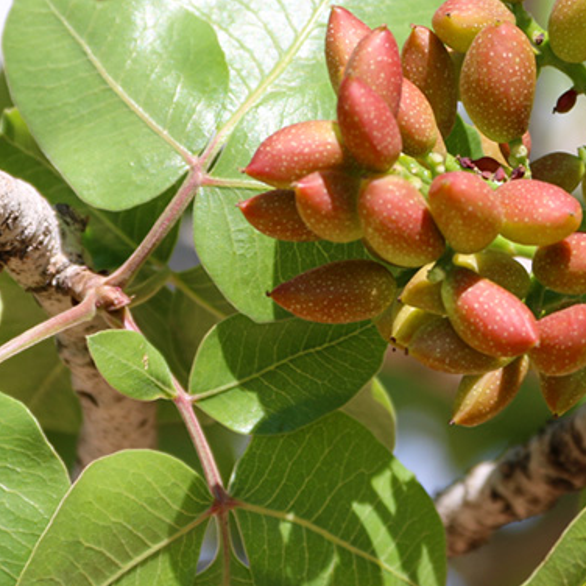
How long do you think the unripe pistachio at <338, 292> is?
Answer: 19 millimeters
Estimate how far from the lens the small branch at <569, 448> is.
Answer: 364 millimeters
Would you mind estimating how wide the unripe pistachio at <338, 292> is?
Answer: 9 millimeters
